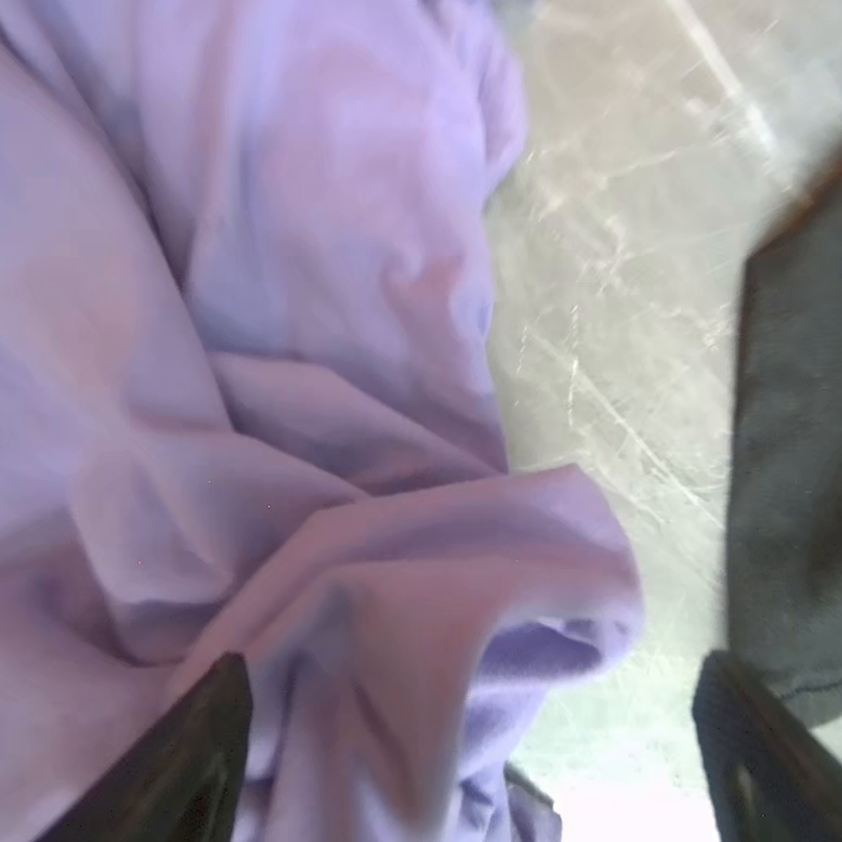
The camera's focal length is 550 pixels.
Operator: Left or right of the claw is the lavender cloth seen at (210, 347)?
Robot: The lavender cloth seen at (210, 347)? left.
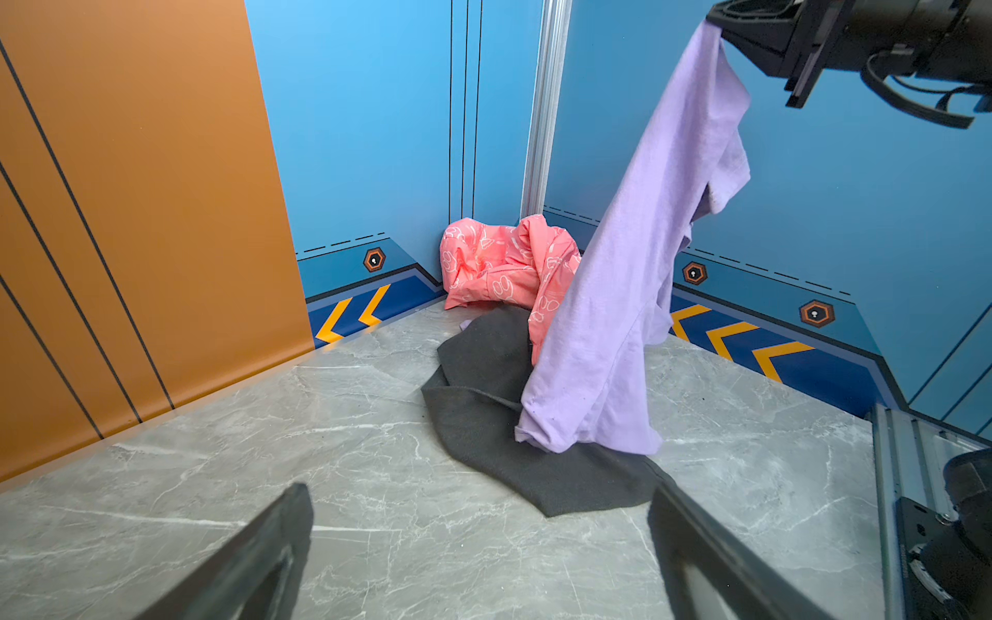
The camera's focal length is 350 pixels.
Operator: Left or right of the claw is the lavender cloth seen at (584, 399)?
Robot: The lavender cloth seen at (584, 399)? right.
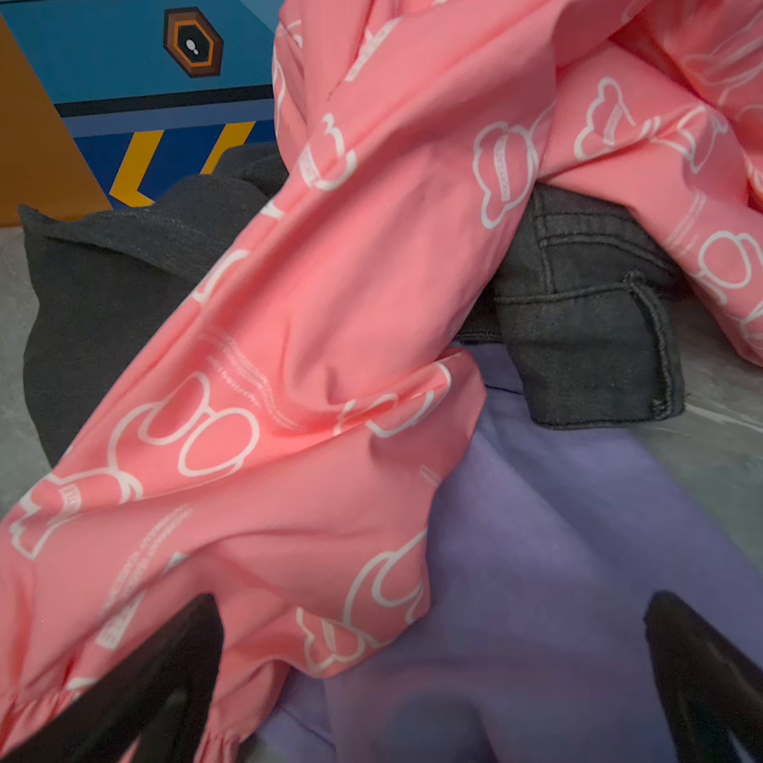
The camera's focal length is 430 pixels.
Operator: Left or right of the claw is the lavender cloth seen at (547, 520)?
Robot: The lavender cloth seen at (547, 520)? right.
